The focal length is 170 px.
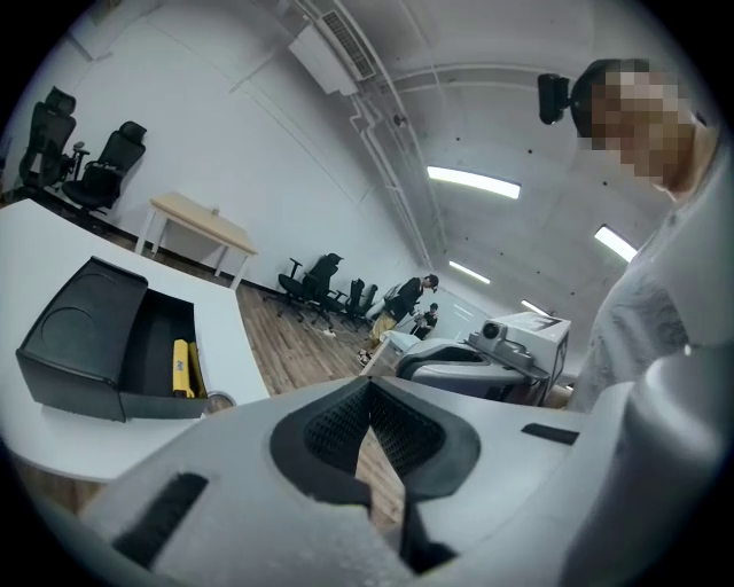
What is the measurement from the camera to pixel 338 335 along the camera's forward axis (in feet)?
9.158

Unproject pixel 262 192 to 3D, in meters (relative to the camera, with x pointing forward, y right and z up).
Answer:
(1.779, -1.304, 1.227)

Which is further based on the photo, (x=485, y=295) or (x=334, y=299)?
(x=485, y=295)

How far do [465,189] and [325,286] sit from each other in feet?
9.979

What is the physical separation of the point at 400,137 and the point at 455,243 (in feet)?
11.216

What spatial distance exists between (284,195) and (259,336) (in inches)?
70.30

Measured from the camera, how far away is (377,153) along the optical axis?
80.97 inches

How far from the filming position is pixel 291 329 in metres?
2.059

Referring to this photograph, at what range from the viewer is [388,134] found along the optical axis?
2.188 m

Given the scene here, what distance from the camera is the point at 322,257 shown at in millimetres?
2935

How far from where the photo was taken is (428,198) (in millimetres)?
3427

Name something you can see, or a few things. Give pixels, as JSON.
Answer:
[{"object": "knife", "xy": [180, 365]}, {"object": "box", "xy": [79, 345]}]

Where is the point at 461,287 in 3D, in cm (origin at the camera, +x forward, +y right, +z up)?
(474.4, 278.1, 10.8)

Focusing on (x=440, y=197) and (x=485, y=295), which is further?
(x=485, y=295)

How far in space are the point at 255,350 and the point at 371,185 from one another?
118.49 inches

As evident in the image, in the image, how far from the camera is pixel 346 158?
2249 mm

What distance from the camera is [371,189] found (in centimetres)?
284.6

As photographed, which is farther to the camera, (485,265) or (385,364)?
(485,265)
